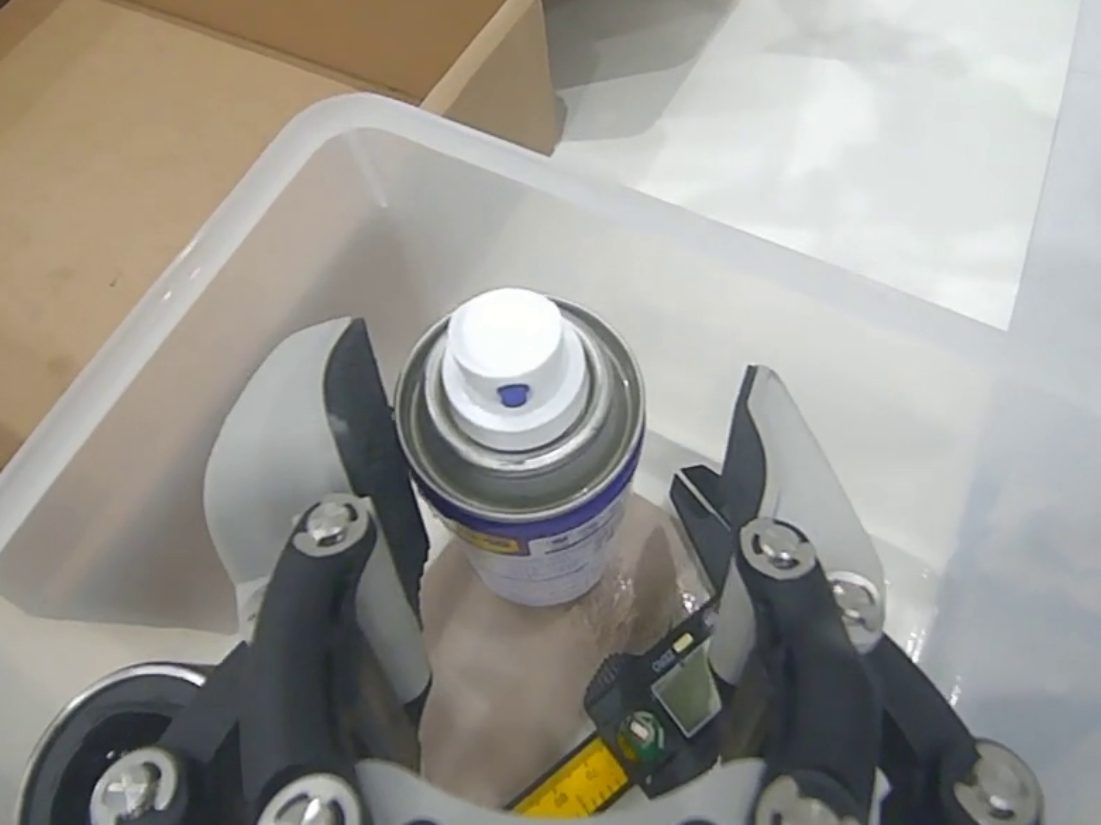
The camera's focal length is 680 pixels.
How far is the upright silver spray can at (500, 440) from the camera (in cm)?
11.6
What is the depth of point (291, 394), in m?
0.112
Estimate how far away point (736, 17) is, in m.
0.288
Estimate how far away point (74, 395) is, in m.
0.124
